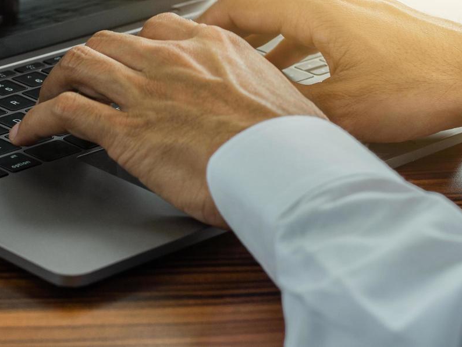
1. How far off is the shirt cuff at column 282, row 174 from whoever took this picture? Round it.
60 centimetres
2. Is it the surface at column 457, row 66 or the surface at column 94, row 212 that's farther from the camera?
the surface at column 457, row 66
3. The surface at column 267, row 176 and the surface at column 447, row 103: how much farther off is the second one? Round it.
14 centimetres
4. Say how far the surface at column 447, row 103 is from the shirt cuff at column 282, row 174. Round it.
18 centimetres
5. Taking depth into account, what's the distance between the surface at column 94, row 212 and the surface at column 267, row 176? Round it.
10 centimetres
